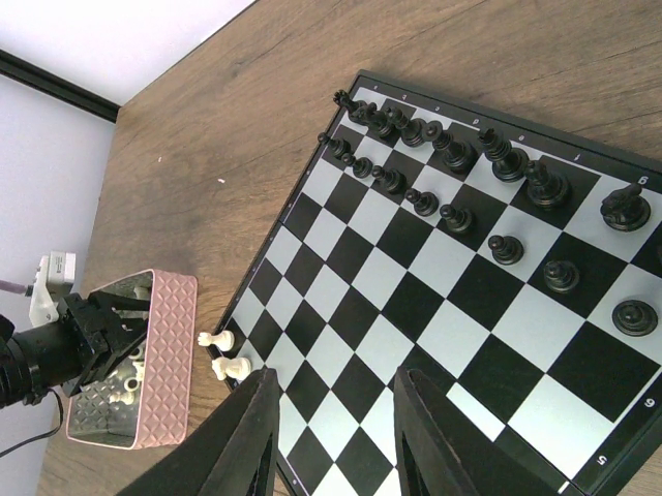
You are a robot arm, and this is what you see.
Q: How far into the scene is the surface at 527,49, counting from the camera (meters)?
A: 0.253 m
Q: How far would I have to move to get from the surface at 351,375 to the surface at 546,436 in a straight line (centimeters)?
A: 11.7 cm
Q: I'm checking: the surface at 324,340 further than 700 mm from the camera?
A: No
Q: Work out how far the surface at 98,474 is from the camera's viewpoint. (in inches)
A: 19.3 in
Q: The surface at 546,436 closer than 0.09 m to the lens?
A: No
